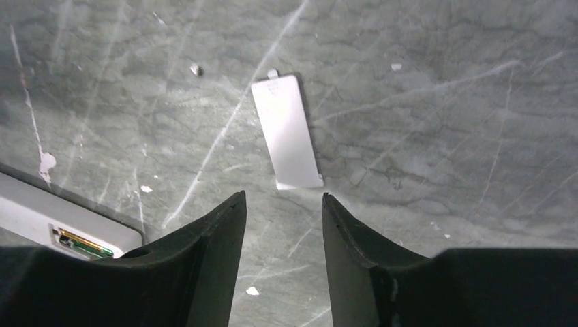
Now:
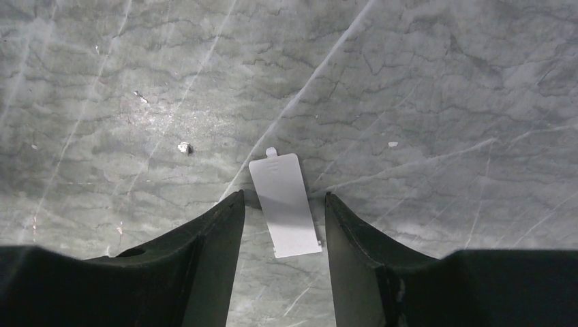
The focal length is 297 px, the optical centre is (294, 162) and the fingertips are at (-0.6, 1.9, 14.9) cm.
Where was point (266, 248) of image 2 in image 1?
[270, 179]
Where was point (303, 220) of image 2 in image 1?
[304, 151]
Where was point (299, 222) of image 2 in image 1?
[300, 153]
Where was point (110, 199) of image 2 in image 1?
[136, 120]
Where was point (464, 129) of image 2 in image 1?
[478, 49]
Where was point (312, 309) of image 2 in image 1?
[315, 253]
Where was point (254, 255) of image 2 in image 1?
[259, 187]
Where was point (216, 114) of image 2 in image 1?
[223, 34]
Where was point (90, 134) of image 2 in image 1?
[121, 56]
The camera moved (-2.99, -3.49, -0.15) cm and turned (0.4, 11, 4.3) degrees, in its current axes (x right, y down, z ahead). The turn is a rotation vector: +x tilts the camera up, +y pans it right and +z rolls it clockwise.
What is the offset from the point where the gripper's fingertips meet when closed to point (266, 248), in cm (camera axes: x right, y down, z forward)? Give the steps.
In image 1: (270, 179)
Lens distortion: small
Without the rotation = (270, 179) rotated by (-0.4, -11, -4.3) degrees = (212, 186)
Parallax in y = 186 − 248 = -62 px
Pixels from centre = 186 − 162 = 24 px
Depth = (focal length × move down − pixels from centre × move ahead) / parallax = (297 × (-3.49) − 24 × (-0.15)) / (-62) = (-1036.53 − (-3.6)) / (-62) = -1032.93 / (-62) = 16.7 cm
Right of the camera = (x − centre x) × depth / focal length = (266 − 294) × 16.7 / 297 = -1.6 cm
Down from the camera = (y − centre y) × depth / focal length = (248 − 162) × 16.7 / 297 = 4.8 cm
Offset = (right, down, depth) − fingertips = (-1.6, 4.8, 16.7) − (-0.6, 1.9, 14.9) = (-1.0, 2.9, 1.8) cm
Would closing now pinch that exact spot? no
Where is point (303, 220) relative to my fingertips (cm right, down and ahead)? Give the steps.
In image 1: (304, 151)
Lens distortion: small
Without the rotation = (304, 151) rotated by (-0.4, -11, -4.3) degrees = (246, 154)
Parallax in y = 154 − 220 = -66 px
Pixels from centre = 154 − 162 = -8 px
Depth = (focal length × move down − pixels from centre × move ahead) / parallax = (297 × (-3.49) − (-8) × (-0.15)) / (-66) = (-1036.53 − 1.2) / (-66) = -1037.73 / (-66) = 15.7 cm
Right of the camera = (x − centre x) × depth / focal length = (303 − 294) × 15.7 / 297 = 0.5 cm
Down from the camera = (y − centre y) × depth / focal length = (220 − 162) × 15.7 / 297 = 3.1 cm
Offset = (right, down, depth) − fingertips = (0.5, 3.1, 15.7) − (-0.6, 1.9, 14.9) = (1.1, 1.2, 0.8) cm
Would closing now pinch that exact spot? maybe
